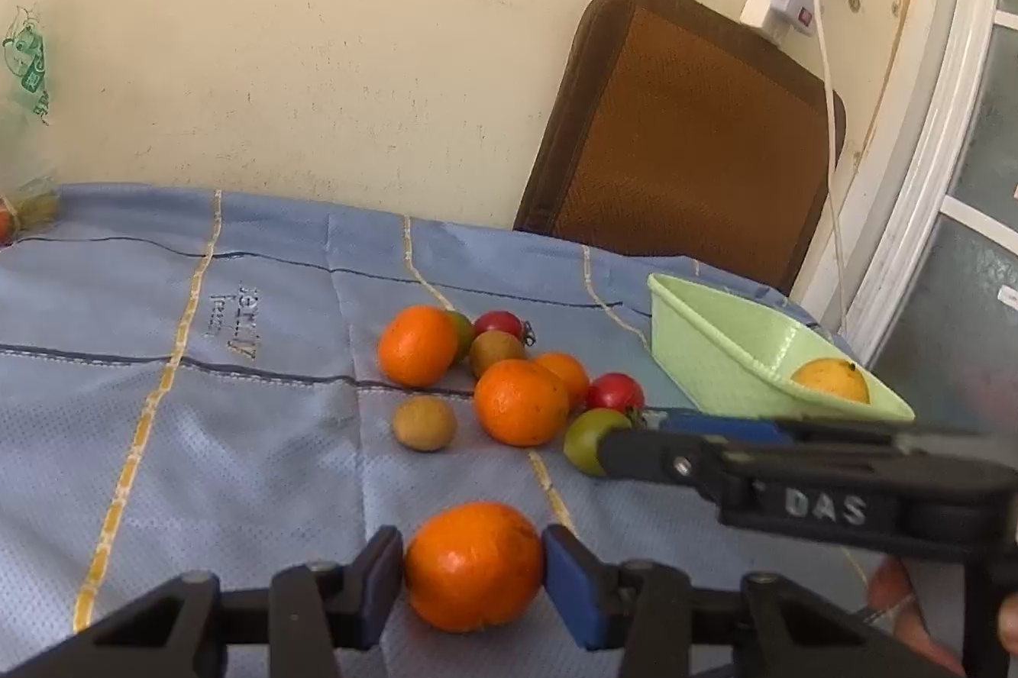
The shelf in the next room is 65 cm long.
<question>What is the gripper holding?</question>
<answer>an orange mandarin</answer>
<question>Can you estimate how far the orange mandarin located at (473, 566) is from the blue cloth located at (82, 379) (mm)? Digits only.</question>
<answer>177</answer>
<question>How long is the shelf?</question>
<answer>65 cm</answer>
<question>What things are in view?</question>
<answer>orange, red, green and brown fruits, a green basket, a blue cloth, a brown chair back, a gripper</answer>
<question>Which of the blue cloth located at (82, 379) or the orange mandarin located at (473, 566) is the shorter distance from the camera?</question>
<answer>orange mandarin</answer>
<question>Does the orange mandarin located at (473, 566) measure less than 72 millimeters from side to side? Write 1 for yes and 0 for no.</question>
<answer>1</answer>
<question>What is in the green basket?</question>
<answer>a yellow-orange fruit</answer>
